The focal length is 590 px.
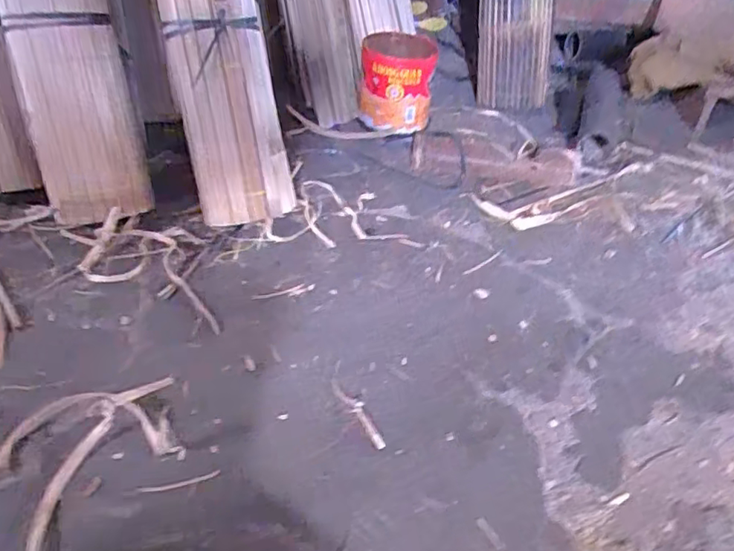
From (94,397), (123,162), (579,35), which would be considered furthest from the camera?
(579,35)

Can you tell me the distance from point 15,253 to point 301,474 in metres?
0.545

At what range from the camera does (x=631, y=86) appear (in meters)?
1.344

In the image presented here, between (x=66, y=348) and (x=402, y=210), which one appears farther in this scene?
(x=402, y=210)

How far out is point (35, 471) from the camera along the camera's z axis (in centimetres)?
61.3

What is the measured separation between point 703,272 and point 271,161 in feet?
2.356

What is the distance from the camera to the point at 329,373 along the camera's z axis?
2.373 feet

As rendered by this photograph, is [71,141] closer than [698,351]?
No

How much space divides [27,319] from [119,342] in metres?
0.127

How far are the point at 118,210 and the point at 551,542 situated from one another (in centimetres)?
71.0

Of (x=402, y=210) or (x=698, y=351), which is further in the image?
(x=402, y=210)

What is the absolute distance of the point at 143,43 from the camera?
954 mm

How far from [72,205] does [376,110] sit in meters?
0.566

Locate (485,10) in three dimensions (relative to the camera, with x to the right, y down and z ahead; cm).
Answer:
(24.0, -53.1, 116.2)

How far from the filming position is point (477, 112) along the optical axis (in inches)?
51.02

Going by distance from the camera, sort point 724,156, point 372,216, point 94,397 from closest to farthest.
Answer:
point 94,397
point 372,216
point 724,156

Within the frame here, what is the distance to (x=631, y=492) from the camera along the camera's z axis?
635 mm

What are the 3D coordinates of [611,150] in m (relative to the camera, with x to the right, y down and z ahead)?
(0.503, -0.256, 1.170)

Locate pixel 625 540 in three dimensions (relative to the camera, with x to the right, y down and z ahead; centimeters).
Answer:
(26.8, 27.5, 59.2)

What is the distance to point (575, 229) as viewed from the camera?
988 mm

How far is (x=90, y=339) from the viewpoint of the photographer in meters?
0.749

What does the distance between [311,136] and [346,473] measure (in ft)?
2.332

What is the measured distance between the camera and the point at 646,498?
24.82 inches
